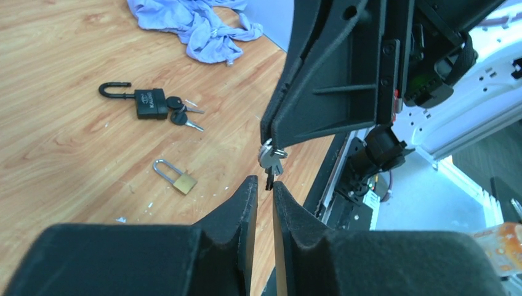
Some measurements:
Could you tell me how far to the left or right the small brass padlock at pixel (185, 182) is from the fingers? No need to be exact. Left: 13 cm.
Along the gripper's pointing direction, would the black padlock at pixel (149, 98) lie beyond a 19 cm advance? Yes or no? Yes.
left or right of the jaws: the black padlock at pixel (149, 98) Left.
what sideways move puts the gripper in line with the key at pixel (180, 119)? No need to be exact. Left: 16 cm.
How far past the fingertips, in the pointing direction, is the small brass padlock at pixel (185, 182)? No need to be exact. 15 cm.
